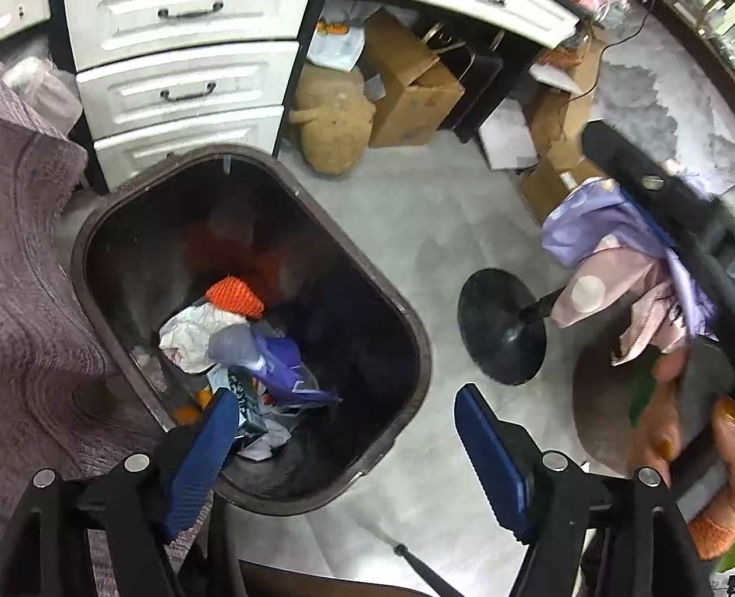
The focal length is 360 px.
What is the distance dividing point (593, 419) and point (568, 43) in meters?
1.351

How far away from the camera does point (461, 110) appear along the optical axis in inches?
45.06

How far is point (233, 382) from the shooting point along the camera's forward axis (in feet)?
1.401

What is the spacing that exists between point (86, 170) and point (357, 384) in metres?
0.743

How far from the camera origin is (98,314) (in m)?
0.205

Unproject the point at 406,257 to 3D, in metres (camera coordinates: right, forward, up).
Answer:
(0.109, 0.984, 0.114)

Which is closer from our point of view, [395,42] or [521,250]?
[395,42]

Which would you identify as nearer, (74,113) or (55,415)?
(55,415)

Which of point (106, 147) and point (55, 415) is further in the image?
point (106, 147)

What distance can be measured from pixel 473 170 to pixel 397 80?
1.676 ft

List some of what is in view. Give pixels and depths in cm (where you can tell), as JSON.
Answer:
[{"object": "purple wrapper", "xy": [282, 367]}, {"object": "plush toy", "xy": [335, 128], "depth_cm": 81.8}, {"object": "dark brown trash bin", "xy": [425, 349], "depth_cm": 29.1}]

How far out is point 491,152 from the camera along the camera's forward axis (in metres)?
1.262

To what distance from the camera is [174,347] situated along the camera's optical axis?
434 millimetres

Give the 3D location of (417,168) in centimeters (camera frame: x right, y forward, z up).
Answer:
(17.0, 112.4, 42.8)

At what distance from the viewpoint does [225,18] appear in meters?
0.439

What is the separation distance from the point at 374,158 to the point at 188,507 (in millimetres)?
1113

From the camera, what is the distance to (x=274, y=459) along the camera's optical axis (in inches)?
15.95

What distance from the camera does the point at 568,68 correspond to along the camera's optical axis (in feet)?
3.429
